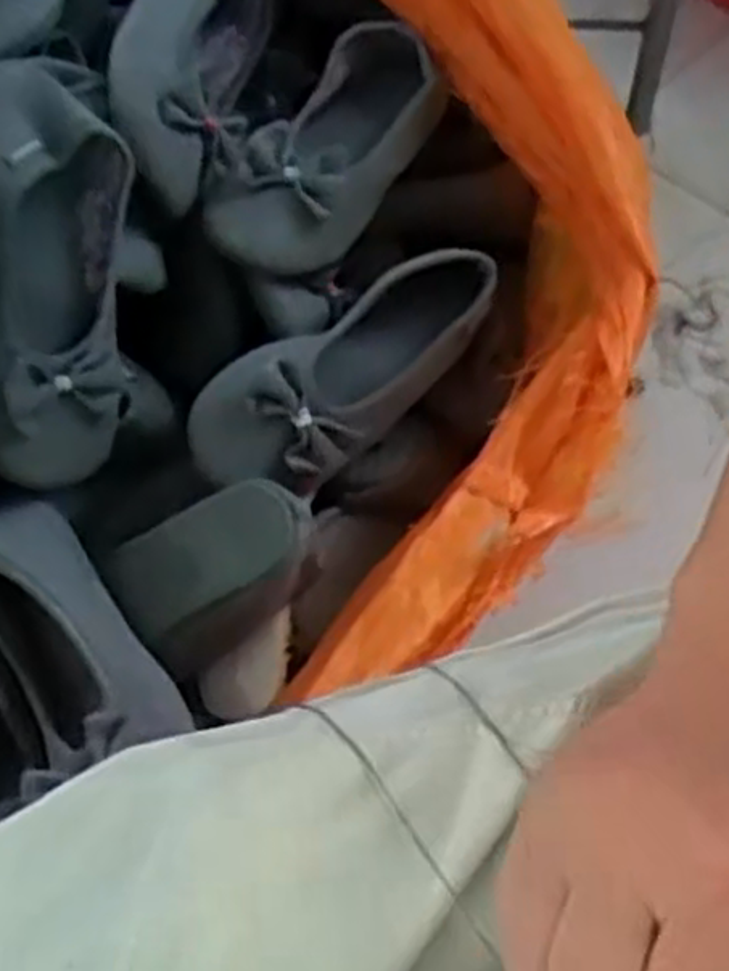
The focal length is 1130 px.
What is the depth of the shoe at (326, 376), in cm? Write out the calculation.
Edges: (207, 479), (489, 256)
Physical size parallel to the image plane ≈ 23.3 cm
Size in pixels = √((489 - 207)² + (479 - 256)²) = 360 px
Distance from the camera = focal length × physical size / size in pixels = 1130 × 23.3 / 360 = 73.1 cm
